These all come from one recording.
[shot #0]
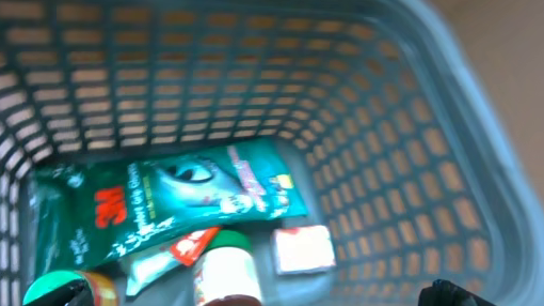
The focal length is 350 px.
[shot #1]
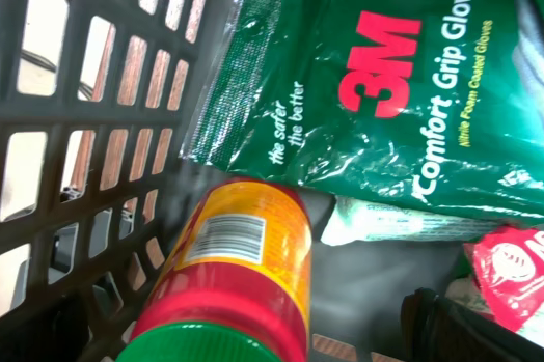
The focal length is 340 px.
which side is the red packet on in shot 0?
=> left
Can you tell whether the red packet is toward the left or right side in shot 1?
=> right
